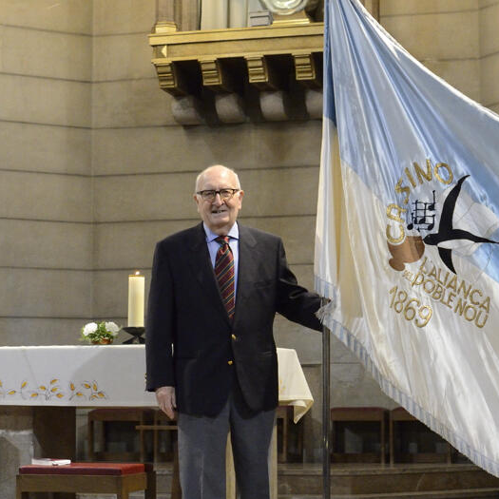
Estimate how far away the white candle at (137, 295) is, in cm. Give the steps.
Opposite edges: (137, 270), (136, 327)
True span ≈ 26.7 cm
Span in the image = √((137 − 136)² + (327 − 270)²) = 57 px
Focal length ≈ 1060 px
Distance = focal length × true span / span in the image = 1060 × 26.7 / 57 = 496.5 cm
